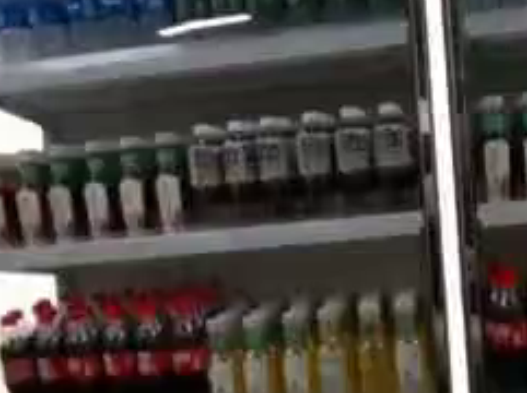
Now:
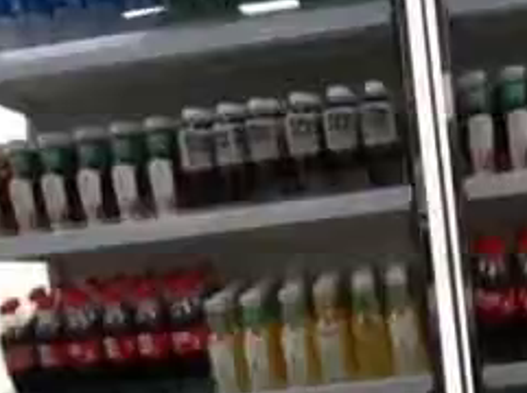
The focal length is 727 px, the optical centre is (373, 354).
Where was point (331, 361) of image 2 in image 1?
[333, 388]
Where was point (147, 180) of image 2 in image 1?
[154, 195]
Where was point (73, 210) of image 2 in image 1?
[79, 223]
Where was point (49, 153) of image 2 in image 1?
[57, 165]
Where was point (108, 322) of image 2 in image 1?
[109, 338]
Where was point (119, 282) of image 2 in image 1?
[126, 298]
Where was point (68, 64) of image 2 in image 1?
[82, 77]
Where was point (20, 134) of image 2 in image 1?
[36, 144]
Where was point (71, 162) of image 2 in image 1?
[79, 175]
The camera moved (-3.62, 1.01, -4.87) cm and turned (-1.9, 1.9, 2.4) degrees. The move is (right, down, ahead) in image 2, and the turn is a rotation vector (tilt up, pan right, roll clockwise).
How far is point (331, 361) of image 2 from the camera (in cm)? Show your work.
Match in image 1: (333, 388)
Lens distortion: small
Without the rotation = (333, 388) rotated by (1.9, -1.9, -2.4) degrees = (310, 366)
Parallax in x = 310 - 331 = -21 px
Pixels from centre = 310 - 373 = -63 px
Depth = (focal length * move right - pixels from centre * move ahead) / parallax = (727 * (-3.62) - (-63) * (-4.87)) / (-21) = (-2631.74 - 306.81) / (-21) = -2938.55 / (-21) = 139.9 cm
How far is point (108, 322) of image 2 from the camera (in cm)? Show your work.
Match in image 1: (109, 338)
Lens distortion: small
Without the rotation = (109, 338) rotated by (1.9, -1.9, -2.4) degrees = (80, 325)
Parallax in x = 80 - 108 = -28 px
Pixels from centre = 80 - 373 = -293 px
Depth = (focal length * move right - pixels from centre * move ahead) / parallax = (727 * (-3.62) - (-293) * (-4.87)) / (-28) = (-2631.74 - 1426.91) / (-28) = -4058.65 / (-28) = 145.0 cm
